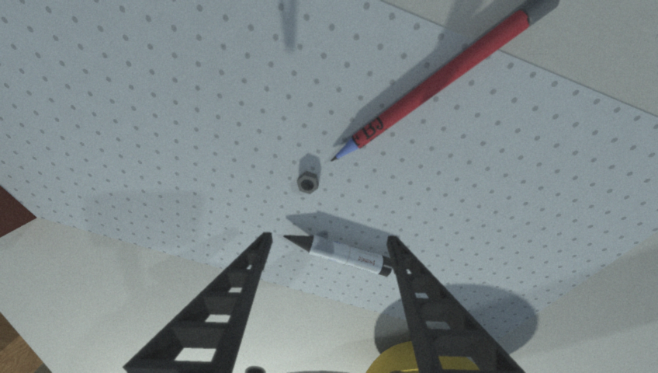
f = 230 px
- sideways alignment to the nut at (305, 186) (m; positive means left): 0.017
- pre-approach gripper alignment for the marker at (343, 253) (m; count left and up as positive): -0.010, -0.044
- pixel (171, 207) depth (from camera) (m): 0.180
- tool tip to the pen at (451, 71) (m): 0.102
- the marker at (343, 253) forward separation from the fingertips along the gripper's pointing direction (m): 0.030
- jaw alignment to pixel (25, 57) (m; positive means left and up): 0.174, 0.084
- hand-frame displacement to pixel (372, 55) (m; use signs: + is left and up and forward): -0.021, 0.085, 0.042
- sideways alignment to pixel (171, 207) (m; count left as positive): 0.124
